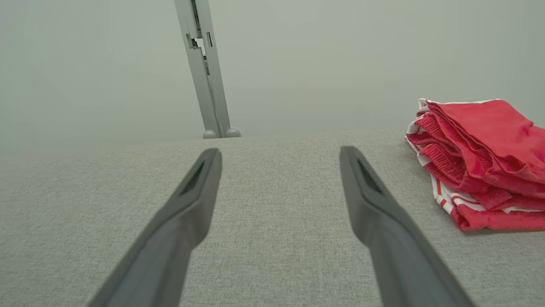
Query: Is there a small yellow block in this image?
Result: no
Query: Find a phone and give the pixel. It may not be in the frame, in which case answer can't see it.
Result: can't see it
